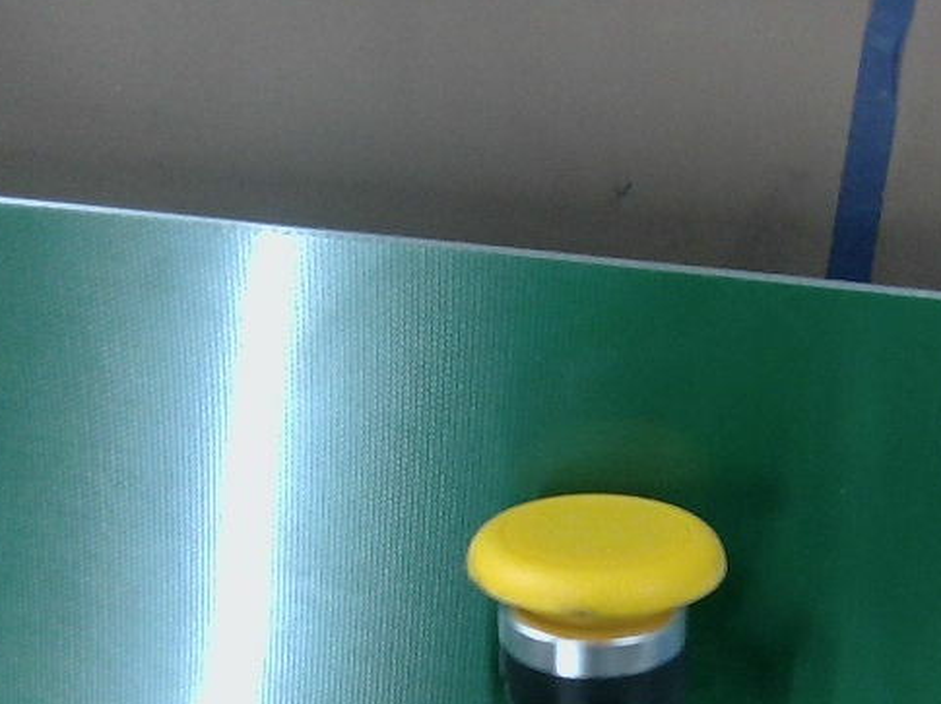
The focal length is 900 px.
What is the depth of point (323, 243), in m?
0.151
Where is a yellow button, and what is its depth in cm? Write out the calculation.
Location: (581, 561)
Edge pixels: (468, 562), (724, 562)
Span in the image = 724 - 468 = 256 px
True span: about 4.0 cm
Distance = focal length * true span / span in the image = 900 * 4.0 / 256 = 14.1 cm
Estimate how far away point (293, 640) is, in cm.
16.7
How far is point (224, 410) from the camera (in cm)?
15.9
